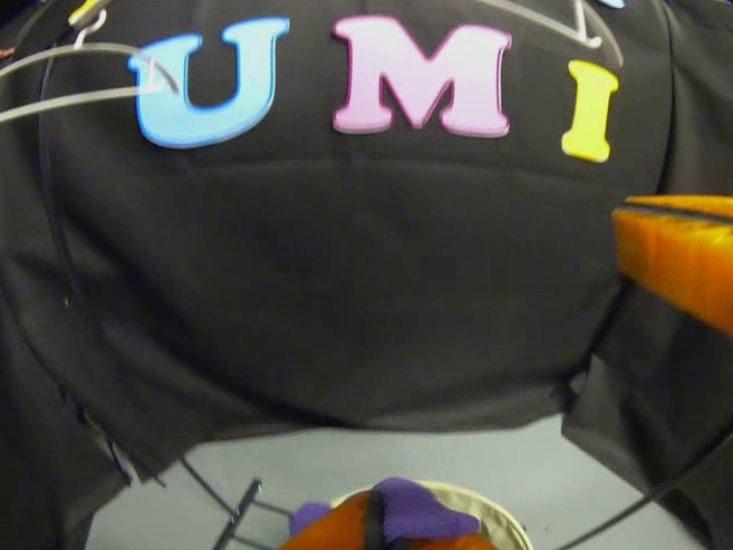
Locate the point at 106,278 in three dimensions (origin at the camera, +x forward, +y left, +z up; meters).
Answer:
(0.690, 0.618, 0.017)

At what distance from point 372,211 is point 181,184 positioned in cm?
37.3

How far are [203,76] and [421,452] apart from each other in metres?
1.206

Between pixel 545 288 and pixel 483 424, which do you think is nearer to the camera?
pixel 545 288

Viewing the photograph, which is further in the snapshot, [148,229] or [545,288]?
[545,288]

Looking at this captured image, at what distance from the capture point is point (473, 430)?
0.997 metres

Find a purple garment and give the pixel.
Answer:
(420, 511)

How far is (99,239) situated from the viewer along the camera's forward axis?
632 millimetres

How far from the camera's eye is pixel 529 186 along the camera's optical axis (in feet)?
2.162

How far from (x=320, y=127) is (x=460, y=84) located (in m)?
0.265

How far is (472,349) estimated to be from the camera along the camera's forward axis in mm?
868

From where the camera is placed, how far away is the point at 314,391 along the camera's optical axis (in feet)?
2.970

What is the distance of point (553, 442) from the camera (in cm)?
91.5

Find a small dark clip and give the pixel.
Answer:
(235,514)

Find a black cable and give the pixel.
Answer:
[676, 478]

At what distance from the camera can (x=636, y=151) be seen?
59.7 centimetres

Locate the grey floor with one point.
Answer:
(607, 498)

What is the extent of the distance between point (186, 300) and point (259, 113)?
472 mm

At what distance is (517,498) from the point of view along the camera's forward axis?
765mm

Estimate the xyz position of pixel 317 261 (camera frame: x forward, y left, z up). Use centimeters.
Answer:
(71.2, 9.8, 3.2)
